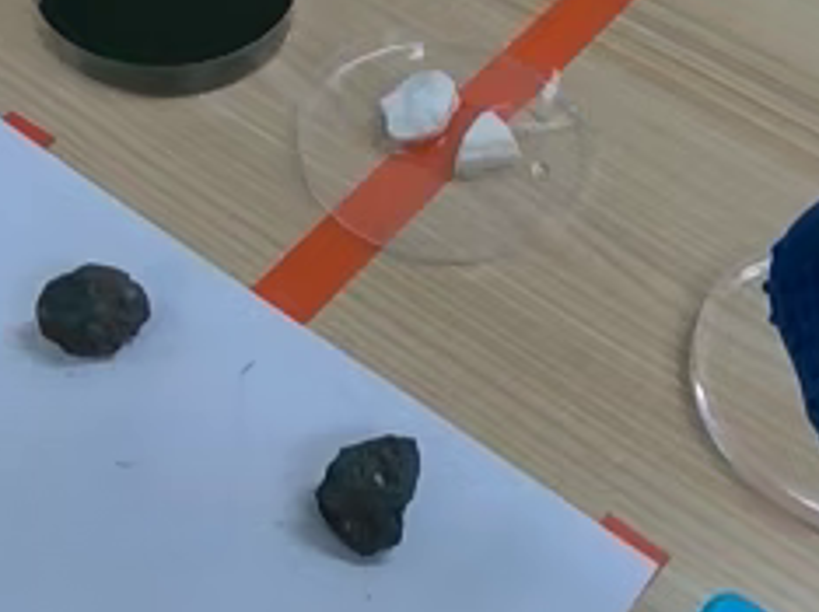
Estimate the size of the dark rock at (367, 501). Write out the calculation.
Real size ≈ 2.7 cm
Edge pixels: (367, 442), (367, 554)
Size in pixels = 554 - 442 = 112 px
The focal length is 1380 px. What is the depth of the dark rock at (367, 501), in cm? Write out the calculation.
Distance = focal length × real size / size in pixels = 1380 × 2.7 / 112 = 33.3 cm
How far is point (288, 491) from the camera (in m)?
0.350
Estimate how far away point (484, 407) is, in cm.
36.9
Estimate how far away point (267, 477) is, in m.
0.352
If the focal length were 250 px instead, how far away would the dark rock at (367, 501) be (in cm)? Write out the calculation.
Distance = focal length × real size / size in pixels = 250 × 2.7 / 112 = 6.0 cm
